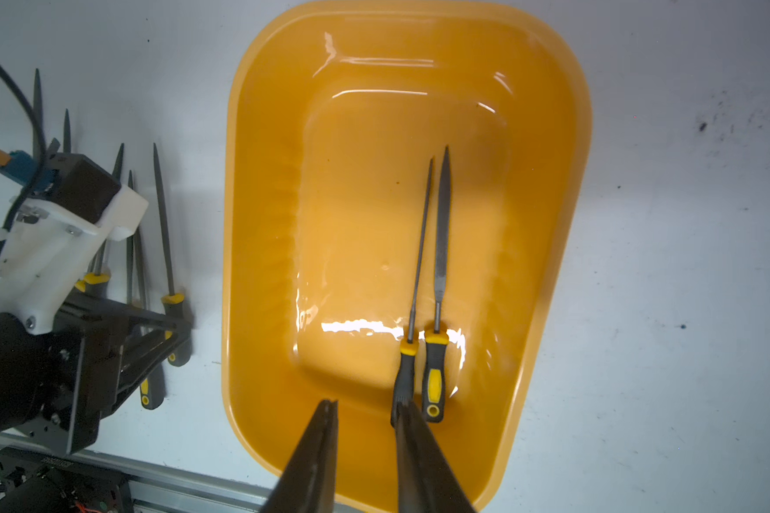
what's the side-to-side gap from the fingers to the shallow yellow plastic storage box near <234, 216>
Options: 73 mm to the right | 73 mm to the left
73 mm to the left
Would the gripper still be short of the shallow yellow plastic storage box near <234, 216> after advancing 70 mm in the direction it points?
Options: Yes | No
Yes
How far is the shallow yellow plastic storage box near <234, 216> from the tool's pointing line, up or down, in the wrist camera image?
Options: 29 mm up | 29 mm down
29 mm up
